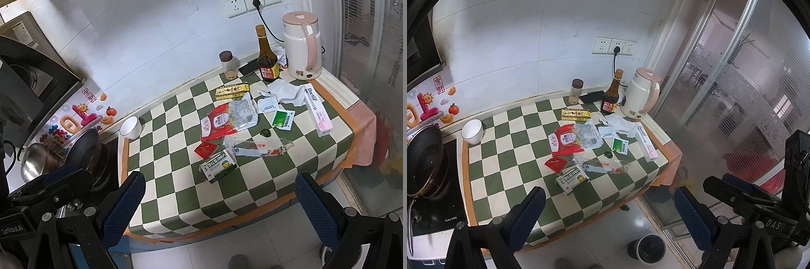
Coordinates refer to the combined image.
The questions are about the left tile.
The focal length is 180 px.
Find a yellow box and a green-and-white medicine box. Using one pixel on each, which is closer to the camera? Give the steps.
Yellow box: at (231, 91), depth ≈ 73.3 cm
Green-and-white medicine box: at (218, 166), depth ≈ 54.4 cm
Depths: 54.4 < 73.3
Closer: green-and-white medicine box
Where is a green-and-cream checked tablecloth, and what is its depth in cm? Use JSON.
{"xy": [250, 186], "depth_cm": 48.7}
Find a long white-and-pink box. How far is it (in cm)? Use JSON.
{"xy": [318, 110], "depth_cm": 51.5}
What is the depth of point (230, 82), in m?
0.792
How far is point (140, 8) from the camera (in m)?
0.530
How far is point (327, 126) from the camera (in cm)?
47.0
